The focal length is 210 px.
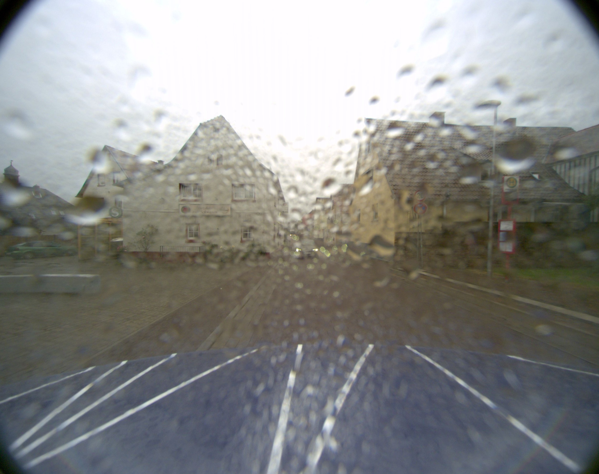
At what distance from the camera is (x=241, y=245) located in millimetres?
14503

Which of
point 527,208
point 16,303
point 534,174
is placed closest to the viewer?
point 16,303

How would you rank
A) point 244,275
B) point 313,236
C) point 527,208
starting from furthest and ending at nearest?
1. point 313,236
2. point 527,208
3. point 244,275

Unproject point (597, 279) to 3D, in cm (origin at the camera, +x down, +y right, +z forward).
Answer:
(129, 960, 679)

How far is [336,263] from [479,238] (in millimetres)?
7565

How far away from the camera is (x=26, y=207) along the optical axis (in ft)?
105

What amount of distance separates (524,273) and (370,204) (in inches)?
347

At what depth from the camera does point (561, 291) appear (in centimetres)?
612

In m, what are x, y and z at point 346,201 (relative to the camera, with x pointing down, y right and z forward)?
(-5.55, 6.67, 30.72)

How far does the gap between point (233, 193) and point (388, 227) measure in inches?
411

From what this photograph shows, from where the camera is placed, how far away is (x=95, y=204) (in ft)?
74.8

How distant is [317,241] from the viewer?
52059 millimetres

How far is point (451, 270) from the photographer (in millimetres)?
9838

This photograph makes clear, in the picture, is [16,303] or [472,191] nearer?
[16,303]

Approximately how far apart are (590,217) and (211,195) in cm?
2284

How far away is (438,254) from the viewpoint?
10066mm

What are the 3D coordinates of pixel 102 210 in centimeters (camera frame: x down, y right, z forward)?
(-303, -2117, 2250)

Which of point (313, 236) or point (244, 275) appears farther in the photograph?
point (313, 236)

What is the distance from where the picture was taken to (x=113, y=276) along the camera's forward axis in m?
10.4

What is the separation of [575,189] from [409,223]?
10.5 m

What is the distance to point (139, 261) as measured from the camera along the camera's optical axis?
13.7 metres

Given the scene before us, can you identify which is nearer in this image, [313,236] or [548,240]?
[548,240]

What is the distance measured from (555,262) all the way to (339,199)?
23.5 meters
